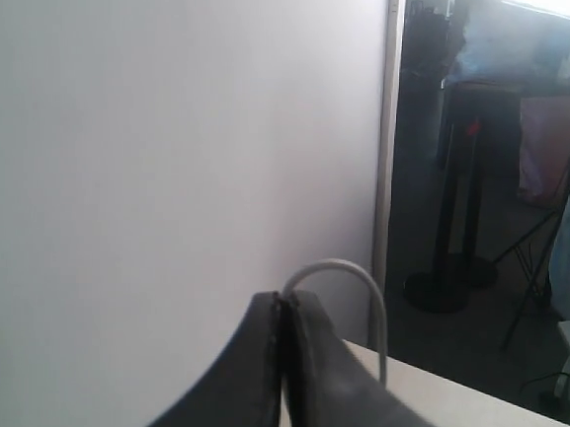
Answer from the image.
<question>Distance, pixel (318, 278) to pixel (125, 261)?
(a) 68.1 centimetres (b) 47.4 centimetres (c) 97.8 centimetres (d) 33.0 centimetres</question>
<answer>a</answer>
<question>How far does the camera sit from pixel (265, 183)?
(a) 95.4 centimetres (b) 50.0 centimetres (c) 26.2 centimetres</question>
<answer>a</answer>
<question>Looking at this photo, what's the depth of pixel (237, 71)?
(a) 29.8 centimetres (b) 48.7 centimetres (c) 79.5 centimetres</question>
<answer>c</answer>
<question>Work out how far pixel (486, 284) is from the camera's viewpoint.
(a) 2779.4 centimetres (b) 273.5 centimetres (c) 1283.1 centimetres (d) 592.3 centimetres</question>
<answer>b</answer>
